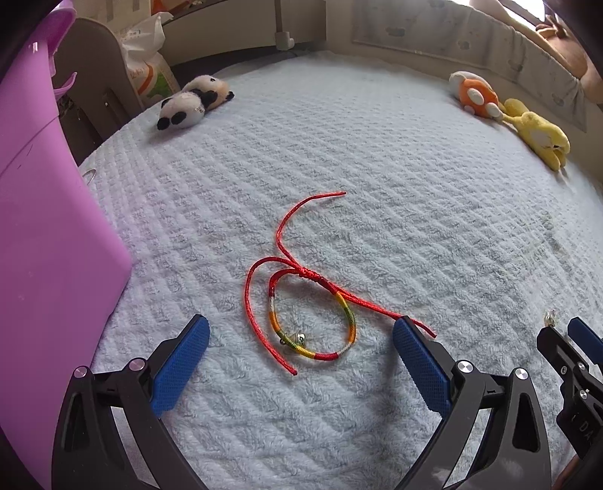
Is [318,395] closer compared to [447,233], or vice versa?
[318,395]

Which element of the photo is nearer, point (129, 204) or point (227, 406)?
point (227, 406)

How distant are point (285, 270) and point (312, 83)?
405mm

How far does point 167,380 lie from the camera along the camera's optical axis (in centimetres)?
6.5

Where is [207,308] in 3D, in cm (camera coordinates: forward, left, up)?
(12.1, 5.4, -3.2)

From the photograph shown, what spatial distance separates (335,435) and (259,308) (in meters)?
0.08

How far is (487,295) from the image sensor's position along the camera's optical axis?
117 mm

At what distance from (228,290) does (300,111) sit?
254 mm

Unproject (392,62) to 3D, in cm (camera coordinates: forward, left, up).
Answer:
(60.6, -34.3, 71.9)

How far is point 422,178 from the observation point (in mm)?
181

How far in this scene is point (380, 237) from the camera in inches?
5.75

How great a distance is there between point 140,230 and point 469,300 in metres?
0.25

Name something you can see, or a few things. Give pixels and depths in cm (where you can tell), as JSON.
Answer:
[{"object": "red braided cord bracelet", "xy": [310, 320]}, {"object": "pale quilted bed", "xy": [377, 169], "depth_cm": 18.8}, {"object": "purple plastic bin", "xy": [48, 226]}]

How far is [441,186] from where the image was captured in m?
0.18

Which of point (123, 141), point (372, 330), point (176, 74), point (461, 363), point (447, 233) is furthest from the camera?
point (176, 74)

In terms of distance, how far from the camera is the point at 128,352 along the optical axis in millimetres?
103

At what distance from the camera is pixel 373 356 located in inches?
4.15

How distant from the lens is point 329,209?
16.0 centimetres
